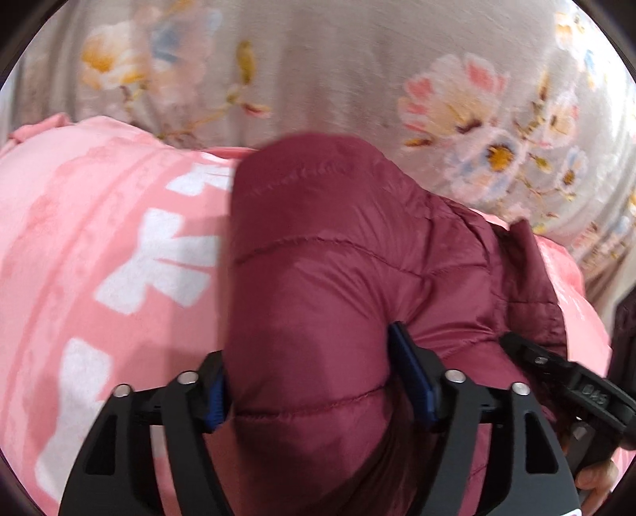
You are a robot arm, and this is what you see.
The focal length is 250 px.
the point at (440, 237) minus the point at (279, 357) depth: 7.4 centimetres
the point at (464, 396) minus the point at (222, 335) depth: -8.9 centimetres
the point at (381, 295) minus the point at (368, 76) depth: -15.6 centimetres
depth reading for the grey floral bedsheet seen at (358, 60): 24.4 centimetres
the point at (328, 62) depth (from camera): 25.0 centimetres
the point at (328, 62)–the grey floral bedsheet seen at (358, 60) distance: 4.0 centimetres
